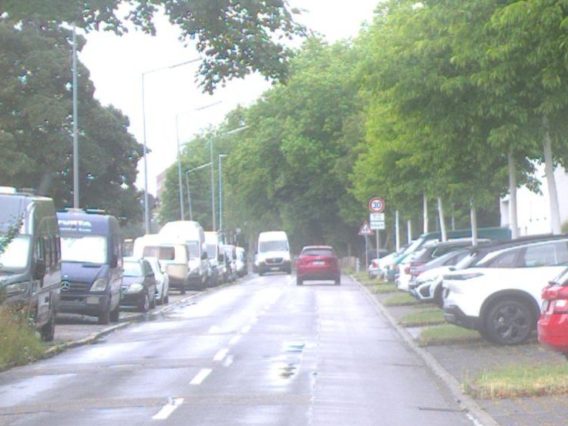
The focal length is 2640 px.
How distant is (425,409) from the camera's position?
89.1 feet

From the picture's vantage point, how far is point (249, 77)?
41505mm

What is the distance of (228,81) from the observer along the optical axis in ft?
136

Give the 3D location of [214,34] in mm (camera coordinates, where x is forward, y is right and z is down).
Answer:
(41010, -1075, -2742)

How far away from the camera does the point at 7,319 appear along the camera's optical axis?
3893cm

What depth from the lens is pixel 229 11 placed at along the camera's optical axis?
38.1m

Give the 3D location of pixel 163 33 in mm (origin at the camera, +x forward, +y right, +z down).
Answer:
(40160, -1834, -2699)

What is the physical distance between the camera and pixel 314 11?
38.3 m

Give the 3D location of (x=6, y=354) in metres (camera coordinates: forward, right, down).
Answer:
(37.78, -3.96, 2.01)

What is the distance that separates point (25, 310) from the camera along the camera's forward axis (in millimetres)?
39733

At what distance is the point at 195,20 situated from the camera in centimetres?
3931

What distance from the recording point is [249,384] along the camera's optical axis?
3116 cm
